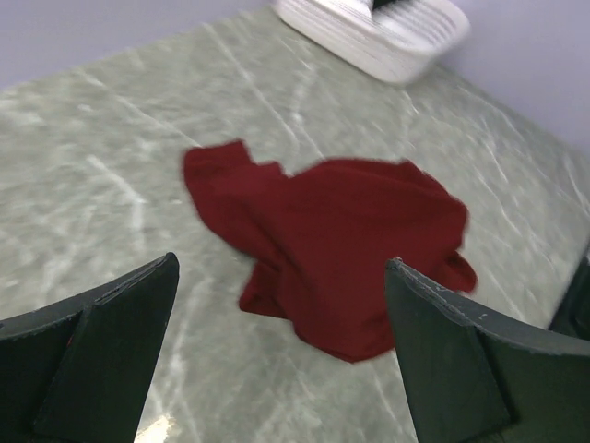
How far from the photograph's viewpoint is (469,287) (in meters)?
0.388

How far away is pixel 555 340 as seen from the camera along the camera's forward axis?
0.235 feet

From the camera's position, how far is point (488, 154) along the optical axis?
58.7 centimetres

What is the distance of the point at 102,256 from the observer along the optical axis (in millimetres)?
377

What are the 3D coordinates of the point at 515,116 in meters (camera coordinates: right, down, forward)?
(0.414, -0.199, 0.665)

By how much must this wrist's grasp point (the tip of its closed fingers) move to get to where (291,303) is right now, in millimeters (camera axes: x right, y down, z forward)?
(4, 56, 184)

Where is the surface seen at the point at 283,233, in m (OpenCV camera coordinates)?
(-0.009, 0.008, 0.331)

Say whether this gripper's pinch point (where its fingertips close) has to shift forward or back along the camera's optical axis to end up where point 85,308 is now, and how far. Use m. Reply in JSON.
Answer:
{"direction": "back", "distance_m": 0.060}

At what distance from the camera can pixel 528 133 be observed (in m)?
0.643

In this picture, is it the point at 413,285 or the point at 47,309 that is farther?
the point at 413,285

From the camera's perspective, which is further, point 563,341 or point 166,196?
point 166,196

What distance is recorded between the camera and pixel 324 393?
34.3 cm

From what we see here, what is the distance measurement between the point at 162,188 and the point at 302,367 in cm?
26.2

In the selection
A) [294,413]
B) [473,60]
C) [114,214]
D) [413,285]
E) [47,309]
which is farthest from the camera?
[473,60]

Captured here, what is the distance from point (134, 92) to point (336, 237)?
382 mm

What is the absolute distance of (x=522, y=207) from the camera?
0.533 meters

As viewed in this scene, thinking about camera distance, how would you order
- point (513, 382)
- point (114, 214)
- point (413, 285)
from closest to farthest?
point (513, 382)
point (413, 285)
point (114, 214)

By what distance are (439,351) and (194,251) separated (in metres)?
0.339

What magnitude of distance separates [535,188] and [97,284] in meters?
0.623

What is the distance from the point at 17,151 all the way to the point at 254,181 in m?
0.303

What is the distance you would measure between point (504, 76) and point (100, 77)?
70.7cm

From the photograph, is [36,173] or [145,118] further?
[145,118]

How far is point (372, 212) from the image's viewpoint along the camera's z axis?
355 mm

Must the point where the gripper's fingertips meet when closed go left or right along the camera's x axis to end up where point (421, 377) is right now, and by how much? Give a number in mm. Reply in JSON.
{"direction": "right", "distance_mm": 43}

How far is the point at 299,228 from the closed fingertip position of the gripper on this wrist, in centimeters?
18.3

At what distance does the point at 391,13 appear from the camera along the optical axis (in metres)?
0.743

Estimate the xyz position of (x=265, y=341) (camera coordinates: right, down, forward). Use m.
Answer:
(-0.028, 0.117, 0.360)
